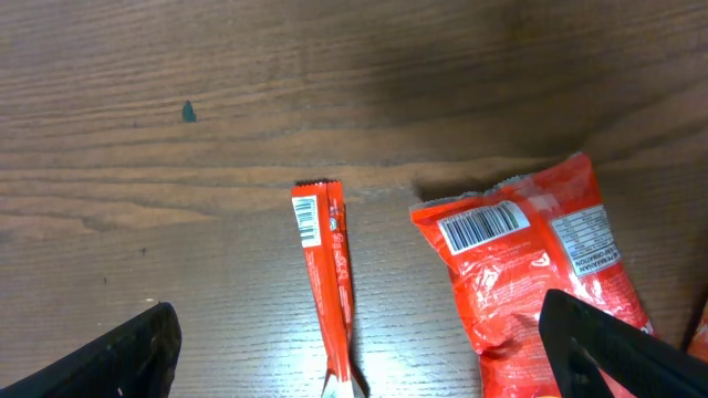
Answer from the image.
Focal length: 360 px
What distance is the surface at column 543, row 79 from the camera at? 22.4cm
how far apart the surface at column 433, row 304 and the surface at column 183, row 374 18.0cm
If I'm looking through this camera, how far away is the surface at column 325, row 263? 23.1cm
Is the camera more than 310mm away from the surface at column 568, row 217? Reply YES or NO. NO
